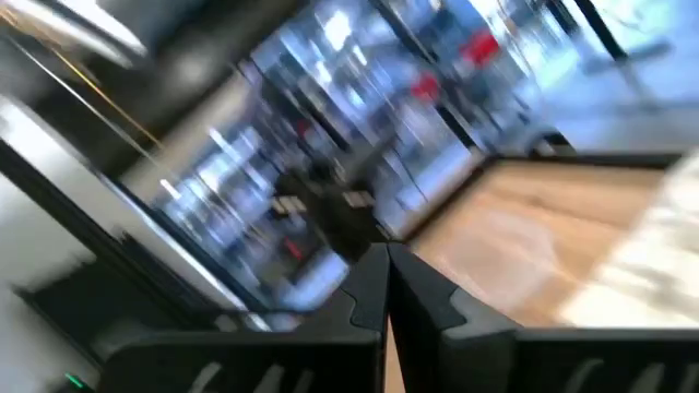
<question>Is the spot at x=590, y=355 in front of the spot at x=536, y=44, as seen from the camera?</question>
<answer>Yep</answer>
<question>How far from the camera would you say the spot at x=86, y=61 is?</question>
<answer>Estimated at 2.91 metres.</answer>
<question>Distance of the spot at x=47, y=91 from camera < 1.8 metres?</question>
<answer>Nope</answer>
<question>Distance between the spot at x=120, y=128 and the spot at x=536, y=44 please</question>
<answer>Just about 4.04 metres.</answer>
